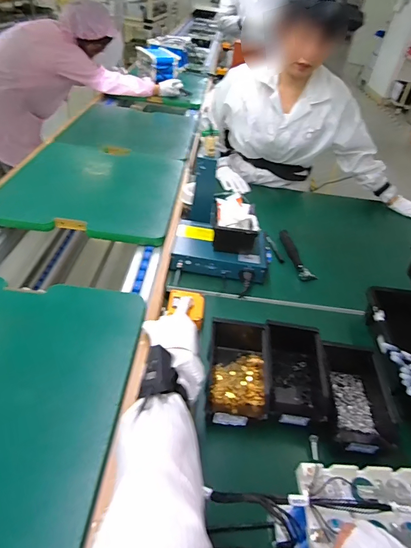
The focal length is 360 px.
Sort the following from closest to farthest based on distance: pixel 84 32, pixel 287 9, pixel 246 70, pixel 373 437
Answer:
1. pixel 373 437
2. pixel 287 9
3. pixel 246 70
4. pixel 84 32

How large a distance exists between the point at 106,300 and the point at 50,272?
65.9 centimetres

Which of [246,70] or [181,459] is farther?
[246,70]

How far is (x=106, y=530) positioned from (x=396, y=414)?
55.0cm

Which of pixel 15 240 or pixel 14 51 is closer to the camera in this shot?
pixel 15 240

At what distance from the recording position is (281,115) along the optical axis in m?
1.085

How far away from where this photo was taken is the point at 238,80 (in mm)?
1117

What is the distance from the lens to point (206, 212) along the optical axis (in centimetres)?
97.9

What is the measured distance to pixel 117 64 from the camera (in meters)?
1.934

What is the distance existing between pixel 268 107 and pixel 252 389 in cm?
83.4

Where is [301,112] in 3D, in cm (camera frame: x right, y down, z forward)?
(29.1, -49.0, 106.9)

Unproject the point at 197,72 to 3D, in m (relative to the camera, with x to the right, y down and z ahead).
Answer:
(-0.053, -1.301, 2.272)

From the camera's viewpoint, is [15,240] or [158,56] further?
[158,56]

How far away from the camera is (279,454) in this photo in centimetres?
61.3

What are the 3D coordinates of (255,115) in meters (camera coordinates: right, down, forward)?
(0.157, -0.496, 1.102)

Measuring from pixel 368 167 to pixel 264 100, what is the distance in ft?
1.442

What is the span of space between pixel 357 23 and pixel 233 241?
0.581 m

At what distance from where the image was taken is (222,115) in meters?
1.177

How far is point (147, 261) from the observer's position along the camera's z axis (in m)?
0.895

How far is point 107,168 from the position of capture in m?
1.341

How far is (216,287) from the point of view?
2.826 feet

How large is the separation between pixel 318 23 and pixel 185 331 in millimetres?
816

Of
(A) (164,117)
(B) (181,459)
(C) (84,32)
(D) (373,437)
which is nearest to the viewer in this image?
(B) (181,459)
